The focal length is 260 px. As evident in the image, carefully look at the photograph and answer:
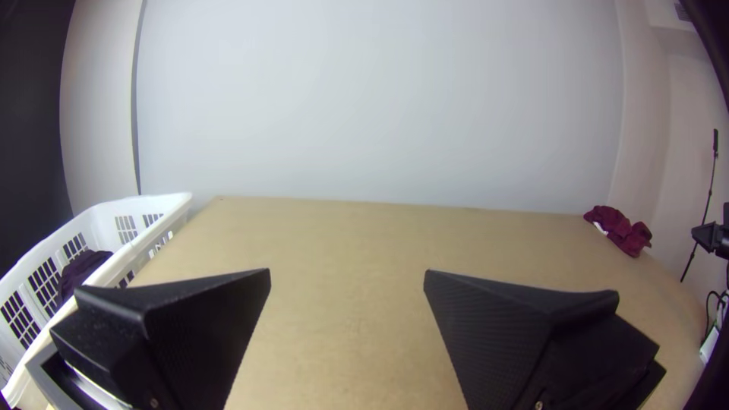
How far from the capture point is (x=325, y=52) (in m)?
0.558

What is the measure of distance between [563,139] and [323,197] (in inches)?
32.62

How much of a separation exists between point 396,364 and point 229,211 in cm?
41.1

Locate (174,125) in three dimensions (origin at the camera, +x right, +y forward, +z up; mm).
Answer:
(-493, 609, 243)

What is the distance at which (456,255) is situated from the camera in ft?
1.255

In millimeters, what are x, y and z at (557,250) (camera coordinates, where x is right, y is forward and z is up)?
(432, 404, -82)

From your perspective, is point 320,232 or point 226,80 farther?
point 226,80

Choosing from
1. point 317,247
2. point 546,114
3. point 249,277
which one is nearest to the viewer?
point 249,277

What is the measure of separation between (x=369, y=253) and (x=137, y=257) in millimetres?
345

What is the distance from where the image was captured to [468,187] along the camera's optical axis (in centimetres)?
70.1

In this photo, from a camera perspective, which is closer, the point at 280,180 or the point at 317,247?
the point at 317,247

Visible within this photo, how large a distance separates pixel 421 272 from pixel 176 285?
0.321m

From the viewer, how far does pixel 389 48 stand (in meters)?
0.553

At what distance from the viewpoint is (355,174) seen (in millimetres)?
675

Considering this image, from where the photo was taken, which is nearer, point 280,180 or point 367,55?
point 367,55

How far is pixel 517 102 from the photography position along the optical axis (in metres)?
0.602

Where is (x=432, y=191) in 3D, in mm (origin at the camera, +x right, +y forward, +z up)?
(241, 702, 51)

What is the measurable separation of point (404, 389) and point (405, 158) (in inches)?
22.62

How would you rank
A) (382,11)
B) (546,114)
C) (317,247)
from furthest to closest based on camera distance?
(546,114) > (382,11) > (317,247)

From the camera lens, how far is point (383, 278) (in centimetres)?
32.4

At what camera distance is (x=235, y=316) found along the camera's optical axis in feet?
0.247

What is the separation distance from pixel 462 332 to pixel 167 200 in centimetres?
58.7

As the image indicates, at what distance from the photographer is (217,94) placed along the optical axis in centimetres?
58.8
